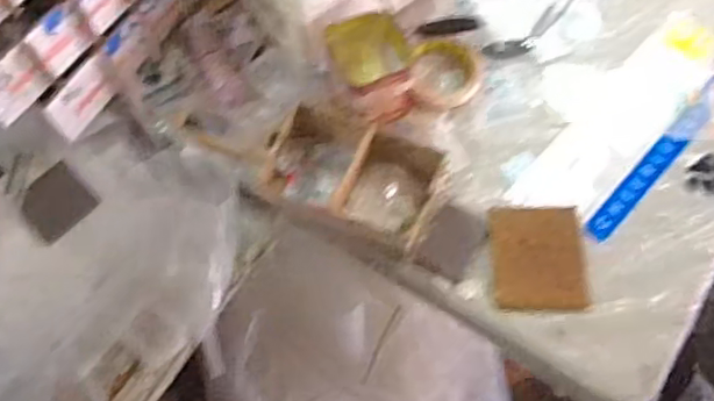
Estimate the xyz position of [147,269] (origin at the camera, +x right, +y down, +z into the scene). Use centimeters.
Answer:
(-23.5, 7.7, 79.9)

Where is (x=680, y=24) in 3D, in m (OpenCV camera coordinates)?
(0.400, -0.217, 0.875)

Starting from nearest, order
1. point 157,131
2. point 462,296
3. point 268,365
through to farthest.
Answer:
point 462,296
point 157,131
point 268,365

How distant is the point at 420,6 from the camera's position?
2.932ft

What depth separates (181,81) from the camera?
2.838 ft

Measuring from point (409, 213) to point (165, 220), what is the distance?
0.905 feet

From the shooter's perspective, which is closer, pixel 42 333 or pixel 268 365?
pixel 42 333

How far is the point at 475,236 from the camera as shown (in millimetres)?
789

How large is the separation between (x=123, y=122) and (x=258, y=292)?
0.429m

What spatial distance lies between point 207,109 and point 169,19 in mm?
128

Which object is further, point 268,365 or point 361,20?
point 268,365

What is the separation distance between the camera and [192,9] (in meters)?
0.871

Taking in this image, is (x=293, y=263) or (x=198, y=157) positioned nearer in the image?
(x=198, y=157)

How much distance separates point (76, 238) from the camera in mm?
827

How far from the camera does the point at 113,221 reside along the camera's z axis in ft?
2.644

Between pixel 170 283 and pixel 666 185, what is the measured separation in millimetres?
563

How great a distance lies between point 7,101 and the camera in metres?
0.724

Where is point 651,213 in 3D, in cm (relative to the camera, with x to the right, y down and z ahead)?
(32.1, 1.4, 77.4)

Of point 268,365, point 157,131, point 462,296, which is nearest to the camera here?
point 462,296

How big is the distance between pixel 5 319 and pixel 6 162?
19.1cm

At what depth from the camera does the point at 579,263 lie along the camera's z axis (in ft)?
2.494

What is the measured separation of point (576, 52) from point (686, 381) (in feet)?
2.658

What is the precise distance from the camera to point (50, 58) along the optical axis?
2.424 feet
